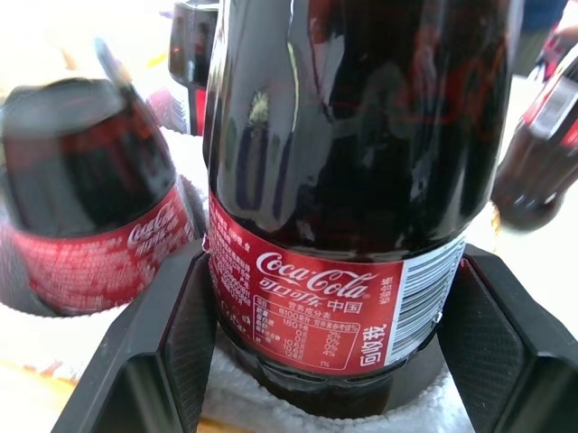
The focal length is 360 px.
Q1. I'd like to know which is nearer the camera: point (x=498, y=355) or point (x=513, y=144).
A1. point (x=498, y=355)

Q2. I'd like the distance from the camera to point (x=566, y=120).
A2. roughly 0.226 m

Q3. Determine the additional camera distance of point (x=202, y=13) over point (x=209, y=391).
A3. roughly 0.064 m

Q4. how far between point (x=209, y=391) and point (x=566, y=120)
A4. roughly 0.265 m

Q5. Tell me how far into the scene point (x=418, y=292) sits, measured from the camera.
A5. roughly 0.063 m

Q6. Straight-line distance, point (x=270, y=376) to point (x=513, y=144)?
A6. roughly 0.264 m

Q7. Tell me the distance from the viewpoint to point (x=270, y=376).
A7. roughly 0.076 m

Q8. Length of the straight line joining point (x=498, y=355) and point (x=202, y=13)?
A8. roughly 0.156 m

